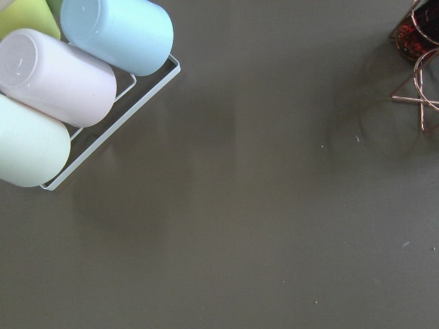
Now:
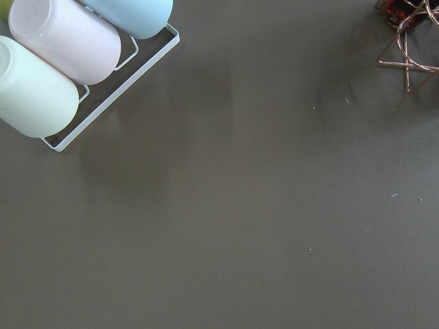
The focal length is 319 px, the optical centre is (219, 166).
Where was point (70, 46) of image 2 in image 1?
[61, 95]
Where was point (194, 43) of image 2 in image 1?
[196, 73]
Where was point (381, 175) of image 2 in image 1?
[392, 221]
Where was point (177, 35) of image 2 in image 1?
[177, 65]
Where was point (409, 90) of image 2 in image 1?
[424, 128]
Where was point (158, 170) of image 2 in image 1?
[155, 212]
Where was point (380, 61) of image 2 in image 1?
[394, 96]
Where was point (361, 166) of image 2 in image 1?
[371, 211]
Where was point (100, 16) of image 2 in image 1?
[93, 56]
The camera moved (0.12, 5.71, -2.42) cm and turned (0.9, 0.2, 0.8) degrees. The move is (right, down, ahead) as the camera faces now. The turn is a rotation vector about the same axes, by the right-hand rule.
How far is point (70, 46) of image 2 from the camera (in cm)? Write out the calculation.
Same point in image 1: (61, 95)
Lens distortion: small
Without the rotation = (61, 95) rotated by (-0.9, -0.2, -0.8) degrees = (59, 102)
Disparity in y = 102 − 46 = 56 px
Pixels from centre = 102 − 166 = -64 px
Depth = (focal length × move down − pixels from centre × move ahead) ÷ disparity = (319 × 5.71 − (-64) × (-2.42)) ÷ 56 = (1821.49 − 154.88) ÷ 56 = 1666.61 ÷ 56 = 29.8 cm
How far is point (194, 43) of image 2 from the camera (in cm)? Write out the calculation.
Same point in image 1: (196, 73)
Lens distortion: small
Without the rotation = (196, 73) rotated by (-0.9, -0.2, -0.8) degrees = (194, 79)
Disparity in y = 79 − 43 = 36 px
Pixels from centre = 79 − 166 = -87 px
Depth = (focal length × move down − pixels from centre × move ahead) ÷ disparity = (319 × 5.71 − (-87) × (-2.42)) ÷ 36 = (1821.49 − 210.54) ÷ 36 = 1610.95 ÷ 36 = 44.7 cm
